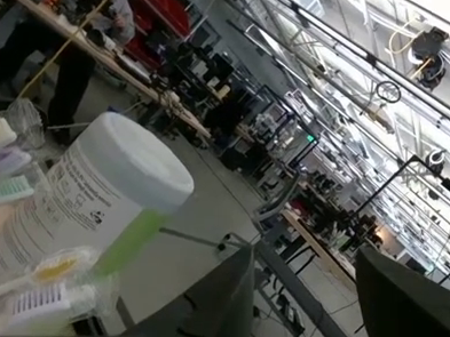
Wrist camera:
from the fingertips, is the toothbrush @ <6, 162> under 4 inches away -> No.
